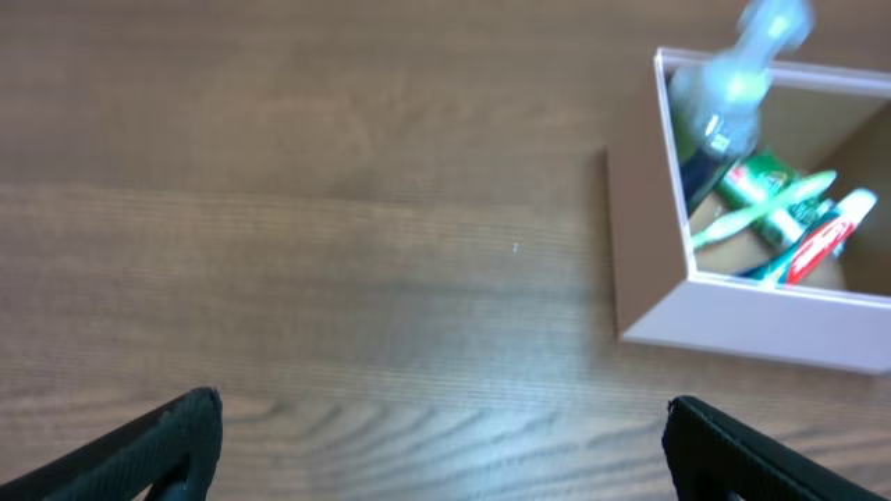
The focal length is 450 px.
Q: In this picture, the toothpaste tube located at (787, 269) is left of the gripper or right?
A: right
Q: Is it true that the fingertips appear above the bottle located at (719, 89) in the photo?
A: no
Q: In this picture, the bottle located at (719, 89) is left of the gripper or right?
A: right
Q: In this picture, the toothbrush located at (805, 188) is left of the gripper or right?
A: right
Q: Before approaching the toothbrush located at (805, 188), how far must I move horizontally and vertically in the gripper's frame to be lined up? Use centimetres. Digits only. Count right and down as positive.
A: 28.5, 3.9
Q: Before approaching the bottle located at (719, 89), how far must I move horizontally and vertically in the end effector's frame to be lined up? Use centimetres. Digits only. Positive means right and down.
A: 16.8, -4.0
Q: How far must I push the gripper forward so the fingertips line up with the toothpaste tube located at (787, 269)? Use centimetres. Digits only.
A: 22.1
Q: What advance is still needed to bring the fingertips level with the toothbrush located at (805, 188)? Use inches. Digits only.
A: 10.7
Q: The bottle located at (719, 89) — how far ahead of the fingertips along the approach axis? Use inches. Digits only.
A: 8.7
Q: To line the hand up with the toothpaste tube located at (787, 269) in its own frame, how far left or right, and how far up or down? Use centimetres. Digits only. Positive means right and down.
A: 25.1, 8.4
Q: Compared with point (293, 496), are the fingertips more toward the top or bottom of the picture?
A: top
